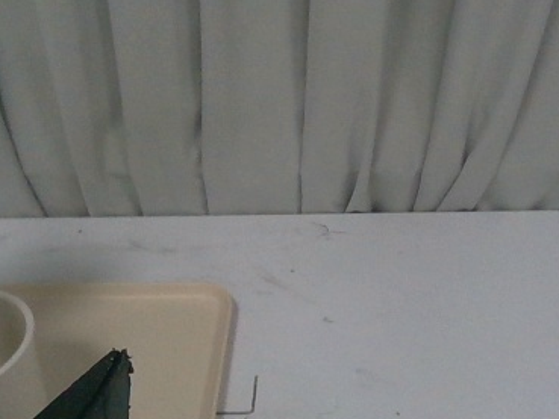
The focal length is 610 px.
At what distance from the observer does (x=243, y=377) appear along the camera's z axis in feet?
1.487

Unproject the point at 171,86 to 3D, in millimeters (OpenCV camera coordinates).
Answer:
(-99, -113, 563)

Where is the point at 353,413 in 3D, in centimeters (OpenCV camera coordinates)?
(5.2, 14.4, 41.9)

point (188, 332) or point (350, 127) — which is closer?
point (188, 332)

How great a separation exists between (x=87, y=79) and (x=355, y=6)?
252 mm

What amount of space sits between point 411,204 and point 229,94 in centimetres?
23.1

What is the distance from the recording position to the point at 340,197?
64.4 cm

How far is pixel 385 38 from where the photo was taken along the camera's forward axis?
0.533 metres

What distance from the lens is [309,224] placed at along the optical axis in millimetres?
640

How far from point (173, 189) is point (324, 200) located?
0.161m

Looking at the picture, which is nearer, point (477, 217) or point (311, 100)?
point (311, 100)

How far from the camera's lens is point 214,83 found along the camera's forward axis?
559 mm

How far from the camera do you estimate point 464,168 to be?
23.94 inches

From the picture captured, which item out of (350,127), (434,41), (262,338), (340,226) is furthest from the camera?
(340,226)

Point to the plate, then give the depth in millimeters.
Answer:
(174, 377), 454 millimeters

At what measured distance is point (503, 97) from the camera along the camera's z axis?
55.3cm

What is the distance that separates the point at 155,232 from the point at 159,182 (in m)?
0.053

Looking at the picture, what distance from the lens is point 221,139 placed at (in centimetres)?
59.8
